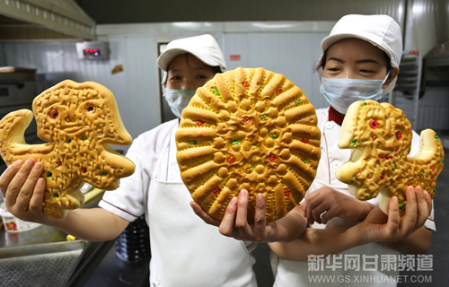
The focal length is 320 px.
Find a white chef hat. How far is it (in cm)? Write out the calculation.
Pixel: (371, 34)
Edges: (332, 28), (401, 44)
Apparent span = √((401 − 332)² + (44 − 28)²) = 71 px
Physical span ≈ 20.2 cm
Distance = focal length × physical span / apparent span = 320 × 20.2 / 71 = 91.0 cm
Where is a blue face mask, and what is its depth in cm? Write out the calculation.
Pixel: (349, 91)
Edges: (321, 93), (382, 89)
Apparent span = √((382 − 321)² + (93 − 89)²) = 61 px
Physical span ≈ 17.6 cm
Distance = focal length × physical span / apparent span = 320 × 17.6 / 61 = 92.3 cm
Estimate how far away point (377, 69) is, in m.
0.924
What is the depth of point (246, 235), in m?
0.717
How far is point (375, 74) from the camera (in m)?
0.924
